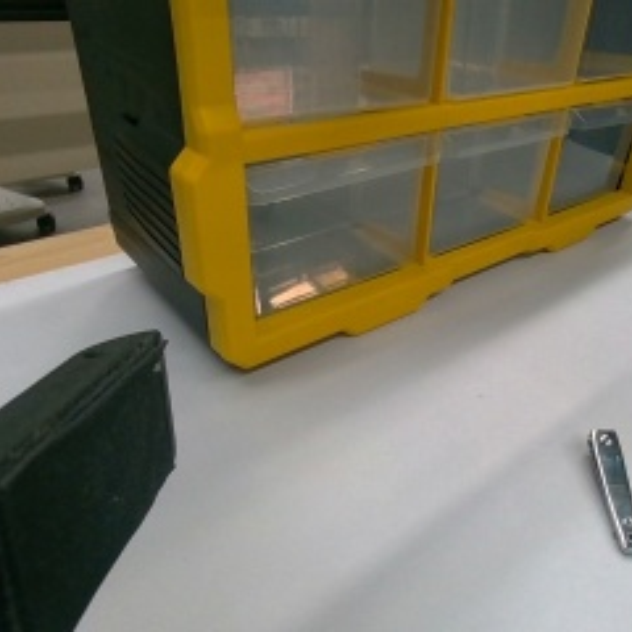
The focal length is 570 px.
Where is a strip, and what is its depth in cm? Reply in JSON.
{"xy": [617, 488], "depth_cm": 23.8}
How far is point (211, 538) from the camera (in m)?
0.212
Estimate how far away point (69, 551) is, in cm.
6.5
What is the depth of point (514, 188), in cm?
39.3
